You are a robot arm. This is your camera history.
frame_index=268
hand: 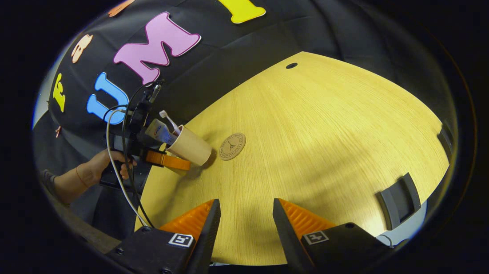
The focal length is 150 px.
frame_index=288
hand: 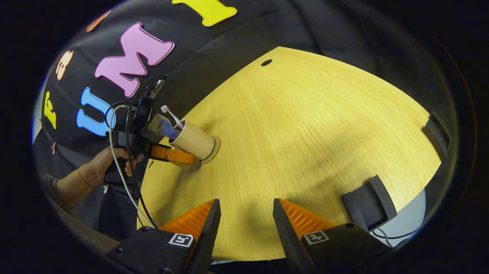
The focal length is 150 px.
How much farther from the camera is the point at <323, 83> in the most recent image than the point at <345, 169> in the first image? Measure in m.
0.081 metres

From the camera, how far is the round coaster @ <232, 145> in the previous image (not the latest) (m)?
0.366 metres

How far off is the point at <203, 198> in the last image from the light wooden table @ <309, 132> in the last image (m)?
0.264 metres

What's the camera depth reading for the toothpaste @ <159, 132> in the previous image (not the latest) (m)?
0.270 metres

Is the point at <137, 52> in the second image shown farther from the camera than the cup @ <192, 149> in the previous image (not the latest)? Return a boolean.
true

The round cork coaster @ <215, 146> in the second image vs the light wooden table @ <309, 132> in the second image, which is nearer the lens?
the light wooden table

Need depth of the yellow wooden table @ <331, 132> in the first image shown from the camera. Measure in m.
0.213 metres

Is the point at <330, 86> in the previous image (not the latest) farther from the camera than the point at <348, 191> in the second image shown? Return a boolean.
true

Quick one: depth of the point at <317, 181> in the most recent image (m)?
0.161 metres

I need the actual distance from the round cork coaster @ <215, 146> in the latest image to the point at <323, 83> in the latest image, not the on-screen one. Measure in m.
0.302 metres

